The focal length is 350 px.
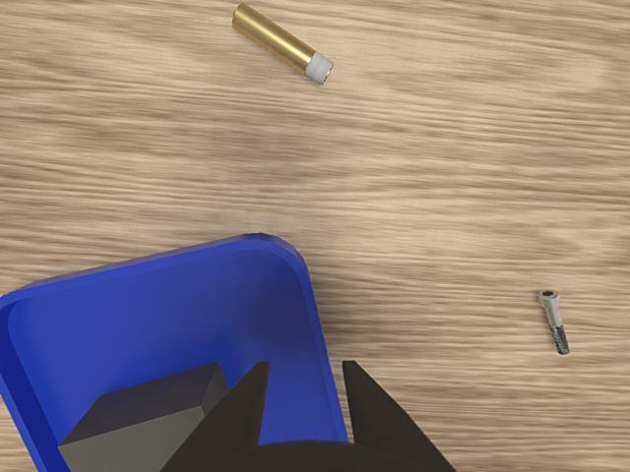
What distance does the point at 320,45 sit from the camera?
15.2cm

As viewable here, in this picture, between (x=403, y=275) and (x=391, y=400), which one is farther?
(x=403, y=275)

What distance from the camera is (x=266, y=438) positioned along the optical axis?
19.0 cm

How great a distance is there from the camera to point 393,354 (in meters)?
0.187

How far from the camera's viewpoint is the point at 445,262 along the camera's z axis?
0.177 m

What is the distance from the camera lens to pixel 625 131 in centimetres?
16.7

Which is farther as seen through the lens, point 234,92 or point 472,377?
point 472,377

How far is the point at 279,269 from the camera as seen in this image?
17.0 cm

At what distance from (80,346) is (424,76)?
0.694 ft

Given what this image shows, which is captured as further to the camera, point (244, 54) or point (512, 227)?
point (512, 227)

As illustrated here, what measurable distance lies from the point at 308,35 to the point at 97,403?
20.2cm

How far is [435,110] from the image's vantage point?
0.526 feet

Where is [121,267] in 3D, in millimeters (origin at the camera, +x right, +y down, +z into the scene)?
(-86, 14, 154)

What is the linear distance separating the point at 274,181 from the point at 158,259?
6.3 cm

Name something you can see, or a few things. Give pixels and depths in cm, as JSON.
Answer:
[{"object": "block", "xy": [143, 422], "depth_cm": 14.7}, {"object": "tray", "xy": [168, 337], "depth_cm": 17.5}, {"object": "battery", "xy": [281, 43], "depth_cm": 14.2}, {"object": "bolt", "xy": [554, 320], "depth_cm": 17.9}]

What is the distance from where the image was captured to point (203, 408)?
0.485 feet

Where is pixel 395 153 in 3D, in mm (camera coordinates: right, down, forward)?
(38, -39, 164)

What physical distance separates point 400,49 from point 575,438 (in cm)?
23.9
